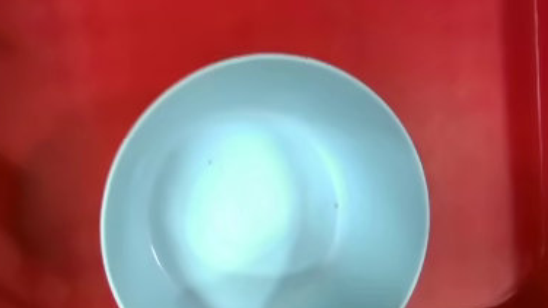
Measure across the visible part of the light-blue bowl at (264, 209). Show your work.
Actual span: about 11.9 cm
Opposite edges: (101, 225), (428, 217)
Apparent span = sqrt((428 - 101)^2 + (225 - 217)^2) = 327 px
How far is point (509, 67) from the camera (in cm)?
22.7
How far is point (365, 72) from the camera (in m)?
0.22
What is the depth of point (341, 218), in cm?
21.1
